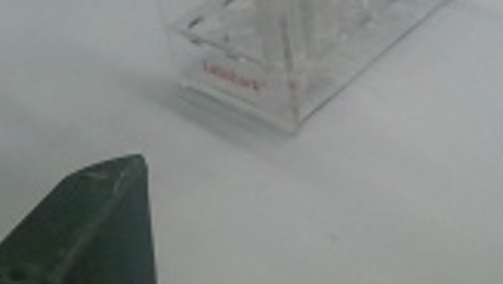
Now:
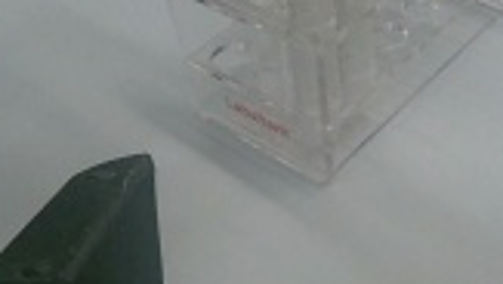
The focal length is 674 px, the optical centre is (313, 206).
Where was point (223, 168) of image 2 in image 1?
[201, 125]
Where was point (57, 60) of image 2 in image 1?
[50, 45]
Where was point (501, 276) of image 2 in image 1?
[453, 202]
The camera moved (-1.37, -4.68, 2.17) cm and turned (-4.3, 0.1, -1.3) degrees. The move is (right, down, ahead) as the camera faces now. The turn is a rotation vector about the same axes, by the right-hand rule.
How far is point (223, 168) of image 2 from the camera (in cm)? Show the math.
In image 1: (201, 125)
Lens distortion: small
With the camera's turn undone = (201, 125) rotated by (4.3, -0.1, 1.3) degrees = (201, 71)
Shift in y = 71 − 168 = -97 px
Pixels from centre = 71 − 206 = -135 px
Depth = (focal length × move down − pixels from centre × move ahead) ÷ shift = (674 × (-4.68) − (-135) × 2.17) ÷ (-97) = (-3154.32 − (-292.95)) ÷ (-97) = -2861.37 ÷ (-97) = 29.5 cm
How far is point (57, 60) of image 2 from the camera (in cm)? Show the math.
In image 1: (50, 45)
Lens distortion: small
With the camera's turn undone = (50, 45) rotated by (4.3, -0.1, 1.3) degrees = (47, -16)
Shift in y = -16 − 60 = -76 px
Pixels from centre = -16 − 206 = -222 px
Depth = (focal length × move down − pixels from centre × move ahead) ÷ shift = (674 × (-4.68) − (-222) × 2.17) ÷ (-76) = (-3154.32 − (-481.74)) ÷ (-76) = -2672.58 ÷ (-76) = 35.2 cm
